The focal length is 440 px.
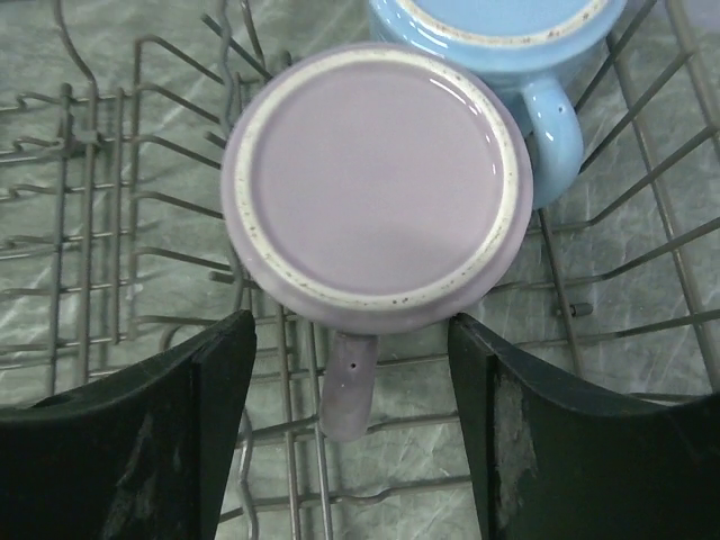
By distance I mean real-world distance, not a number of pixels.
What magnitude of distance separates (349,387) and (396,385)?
2.94 inches

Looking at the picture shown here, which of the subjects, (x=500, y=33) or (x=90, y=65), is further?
(x=90, y=65)

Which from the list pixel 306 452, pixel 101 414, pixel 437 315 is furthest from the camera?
pixel 306 452

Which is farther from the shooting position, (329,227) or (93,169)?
(93,169)

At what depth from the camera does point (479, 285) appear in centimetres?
13.5

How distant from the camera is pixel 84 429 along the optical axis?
2.37 inches

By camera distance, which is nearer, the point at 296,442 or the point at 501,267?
the point at 501,267

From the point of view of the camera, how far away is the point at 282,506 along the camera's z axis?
20.4 centimetres

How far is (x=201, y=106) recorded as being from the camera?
10.21 inches

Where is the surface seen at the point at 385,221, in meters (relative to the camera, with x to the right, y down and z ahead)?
(0.005, -0.014, 0.139)

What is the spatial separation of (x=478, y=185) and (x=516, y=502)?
9.0 centimetres

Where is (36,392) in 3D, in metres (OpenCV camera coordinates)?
(-0.170, 0.064, 0.224)

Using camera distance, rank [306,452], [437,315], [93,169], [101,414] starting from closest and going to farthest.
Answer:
[101,414]
[437,315]
[306,452]
[93,169]

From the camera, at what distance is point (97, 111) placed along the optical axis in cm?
26.1

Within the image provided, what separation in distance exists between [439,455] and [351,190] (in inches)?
5.34

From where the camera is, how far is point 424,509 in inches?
7.93

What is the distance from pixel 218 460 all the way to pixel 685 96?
0.293 m

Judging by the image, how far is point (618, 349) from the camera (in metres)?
0.215

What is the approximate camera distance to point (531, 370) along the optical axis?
0.298 ft

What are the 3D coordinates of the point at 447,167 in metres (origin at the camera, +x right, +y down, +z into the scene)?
(0.025, -0.032, 0.142)

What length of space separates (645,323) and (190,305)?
0.231 meters

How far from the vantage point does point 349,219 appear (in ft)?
0.459

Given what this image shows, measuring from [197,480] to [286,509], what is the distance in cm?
12.3
